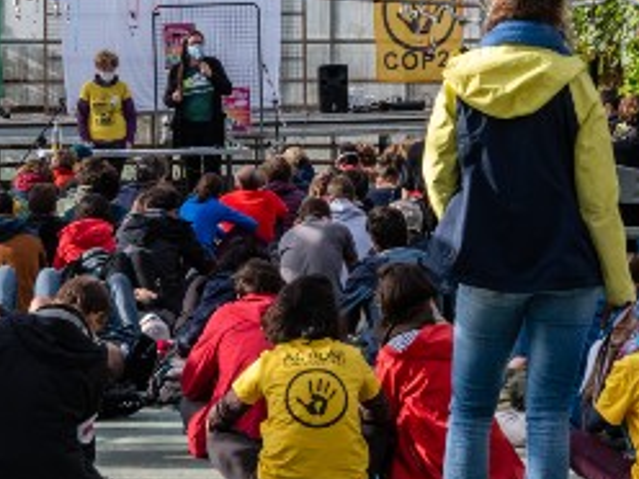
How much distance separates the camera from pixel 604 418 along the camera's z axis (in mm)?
8995

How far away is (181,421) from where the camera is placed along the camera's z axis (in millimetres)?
12106

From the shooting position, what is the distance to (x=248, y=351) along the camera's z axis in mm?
9962

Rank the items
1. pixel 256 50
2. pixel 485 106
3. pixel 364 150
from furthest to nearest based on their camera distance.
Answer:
pixel 256 50 → pixel 364 150 → pixel 485 106

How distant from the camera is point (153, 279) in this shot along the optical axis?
13.9 m

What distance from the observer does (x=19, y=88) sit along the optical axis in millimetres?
37614

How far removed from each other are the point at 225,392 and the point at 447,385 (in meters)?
0.85

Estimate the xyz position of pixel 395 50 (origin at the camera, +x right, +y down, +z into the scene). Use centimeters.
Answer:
(97, -243, 3311)

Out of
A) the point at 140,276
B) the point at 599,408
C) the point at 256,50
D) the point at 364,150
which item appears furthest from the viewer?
the point at 256,50

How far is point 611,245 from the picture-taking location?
7036 mm

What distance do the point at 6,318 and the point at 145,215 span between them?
5.25m

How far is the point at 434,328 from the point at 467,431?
2.36 m

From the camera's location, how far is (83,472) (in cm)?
875

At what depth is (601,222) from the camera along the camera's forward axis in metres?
7.04

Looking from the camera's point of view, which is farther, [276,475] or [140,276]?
[140,276]

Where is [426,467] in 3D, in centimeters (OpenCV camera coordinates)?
(39, 82, 937)

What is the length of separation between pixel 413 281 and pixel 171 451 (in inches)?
83.0

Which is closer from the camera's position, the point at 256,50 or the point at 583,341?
the point at 583,341

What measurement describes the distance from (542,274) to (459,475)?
0.62 meters

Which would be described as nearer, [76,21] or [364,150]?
[364,150]

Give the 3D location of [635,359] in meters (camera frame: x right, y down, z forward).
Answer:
(1.08, 0.41, 8.82)

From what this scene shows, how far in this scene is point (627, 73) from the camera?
21.7 meters

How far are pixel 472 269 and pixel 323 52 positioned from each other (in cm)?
3104
